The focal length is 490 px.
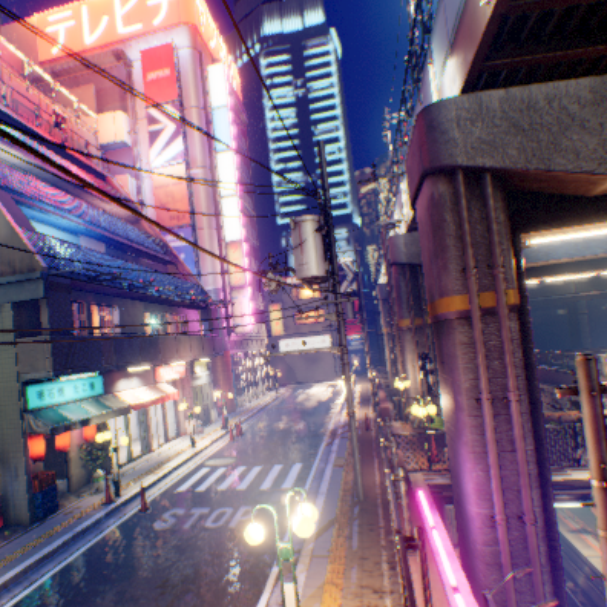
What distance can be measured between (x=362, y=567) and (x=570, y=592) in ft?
58.1

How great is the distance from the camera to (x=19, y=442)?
43.5ft

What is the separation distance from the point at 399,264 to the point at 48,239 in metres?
16.4

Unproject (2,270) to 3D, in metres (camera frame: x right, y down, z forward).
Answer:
(-9.04, -0.99, 13.71)

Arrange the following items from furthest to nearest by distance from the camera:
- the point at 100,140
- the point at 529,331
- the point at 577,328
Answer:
the point at 577,328 > the point at 100,140 > the point at 529,331

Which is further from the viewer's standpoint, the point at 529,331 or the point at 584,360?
the point at 529,331

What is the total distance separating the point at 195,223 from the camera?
35.5 m

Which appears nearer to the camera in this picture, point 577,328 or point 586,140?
point 586,140

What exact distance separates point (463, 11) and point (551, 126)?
2.88 meters

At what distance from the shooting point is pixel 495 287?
1107cm

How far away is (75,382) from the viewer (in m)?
16.0

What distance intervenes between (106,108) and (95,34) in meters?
5.82

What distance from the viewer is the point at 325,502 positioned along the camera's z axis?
13.4 m

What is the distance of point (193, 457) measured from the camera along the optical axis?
2131 cm

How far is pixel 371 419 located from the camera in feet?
87.9

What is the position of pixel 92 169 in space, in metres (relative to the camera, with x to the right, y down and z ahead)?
(-13.19, -8.32, 29.54)

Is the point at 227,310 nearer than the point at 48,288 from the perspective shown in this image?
No

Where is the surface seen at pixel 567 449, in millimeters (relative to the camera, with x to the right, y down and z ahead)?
(7231, 4121, 14546)

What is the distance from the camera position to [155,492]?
16148mm

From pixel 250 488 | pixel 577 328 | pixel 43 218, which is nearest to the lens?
pixel 250 488

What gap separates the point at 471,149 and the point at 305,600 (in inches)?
370

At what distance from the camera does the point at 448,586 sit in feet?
26.6

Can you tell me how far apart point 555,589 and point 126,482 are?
13317mm
